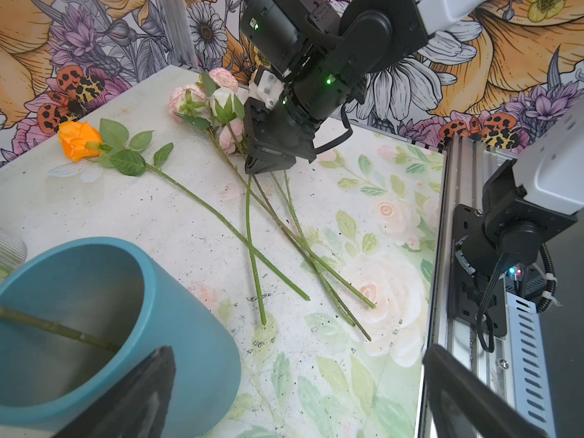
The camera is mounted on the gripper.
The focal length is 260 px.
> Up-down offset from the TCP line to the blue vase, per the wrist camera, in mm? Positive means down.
23
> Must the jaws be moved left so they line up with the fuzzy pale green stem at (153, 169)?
Yes
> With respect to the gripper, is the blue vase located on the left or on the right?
left
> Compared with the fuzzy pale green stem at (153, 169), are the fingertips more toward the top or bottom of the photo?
Bottom
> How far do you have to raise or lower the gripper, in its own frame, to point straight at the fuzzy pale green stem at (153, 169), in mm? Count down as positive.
44
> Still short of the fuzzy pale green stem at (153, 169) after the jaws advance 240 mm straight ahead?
Yes
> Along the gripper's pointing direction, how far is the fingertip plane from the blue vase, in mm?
9
